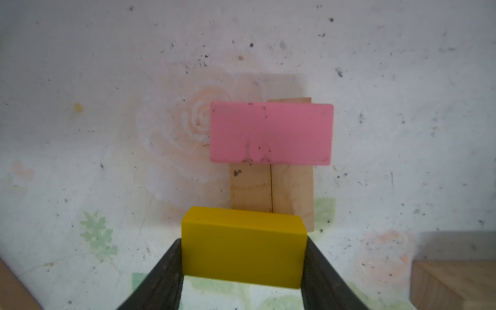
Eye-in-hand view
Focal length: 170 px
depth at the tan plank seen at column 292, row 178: 0.10 m
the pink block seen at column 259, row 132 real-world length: 0.06 m
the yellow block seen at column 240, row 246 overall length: 0.06 m
